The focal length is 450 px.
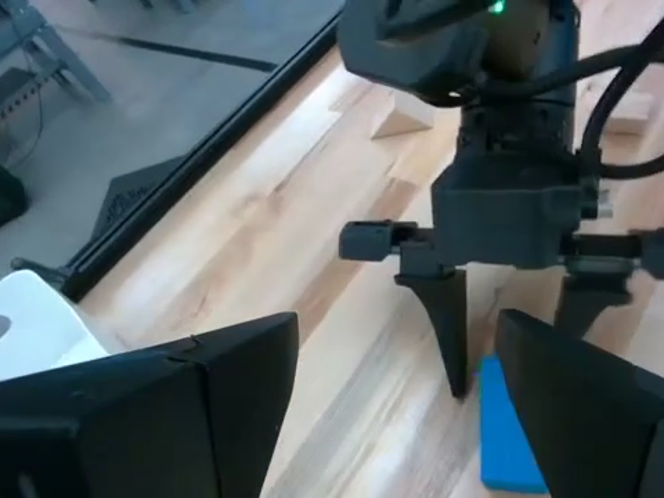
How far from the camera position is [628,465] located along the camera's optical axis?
2.32 inches

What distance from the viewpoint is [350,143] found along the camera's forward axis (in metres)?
0.425

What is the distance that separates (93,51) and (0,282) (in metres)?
3.605

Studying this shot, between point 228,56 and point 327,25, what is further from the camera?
point 228,56

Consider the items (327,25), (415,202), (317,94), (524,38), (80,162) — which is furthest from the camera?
(80,162)

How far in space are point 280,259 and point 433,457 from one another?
7.55 inches

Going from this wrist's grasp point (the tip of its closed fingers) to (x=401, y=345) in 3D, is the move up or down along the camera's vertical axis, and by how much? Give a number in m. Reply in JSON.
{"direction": "down", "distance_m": 0.042}

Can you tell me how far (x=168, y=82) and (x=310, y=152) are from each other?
2510 millimetres

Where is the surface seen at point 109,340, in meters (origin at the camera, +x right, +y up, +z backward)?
(-0.165, -0.069, -0.341)

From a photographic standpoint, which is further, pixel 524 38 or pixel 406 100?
pixel 406 100

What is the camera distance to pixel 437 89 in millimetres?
182

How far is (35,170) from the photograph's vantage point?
250.9 cm

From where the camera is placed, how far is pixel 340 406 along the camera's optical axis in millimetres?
279

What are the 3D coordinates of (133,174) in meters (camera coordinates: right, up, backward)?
(-0.458, 0.171, -1.061)

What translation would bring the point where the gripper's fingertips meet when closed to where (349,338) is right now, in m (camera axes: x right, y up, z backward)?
(-0.004, -0.040, -0.196)

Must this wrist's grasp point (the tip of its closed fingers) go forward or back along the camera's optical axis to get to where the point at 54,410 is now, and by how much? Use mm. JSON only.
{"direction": "back", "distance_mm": 63}

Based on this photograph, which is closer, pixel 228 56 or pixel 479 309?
pixel 479 309

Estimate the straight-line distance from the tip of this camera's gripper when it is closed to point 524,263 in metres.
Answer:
0.087

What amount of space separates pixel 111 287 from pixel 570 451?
424mm

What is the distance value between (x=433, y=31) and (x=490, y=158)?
0.209 feet

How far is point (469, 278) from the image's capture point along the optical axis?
0.982 ft

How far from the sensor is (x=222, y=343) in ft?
0.255

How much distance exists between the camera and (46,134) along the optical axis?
2.725 meters

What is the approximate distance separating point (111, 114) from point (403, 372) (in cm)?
280.0

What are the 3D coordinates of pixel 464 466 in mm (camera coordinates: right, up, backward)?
(71, -117, -235)

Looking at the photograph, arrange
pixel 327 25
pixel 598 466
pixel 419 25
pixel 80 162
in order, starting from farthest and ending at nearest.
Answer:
pixel 80 162 → pixel 327 25 → pixel 419 25 → pixel 598 466

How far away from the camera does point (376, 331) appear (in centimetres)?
30.1
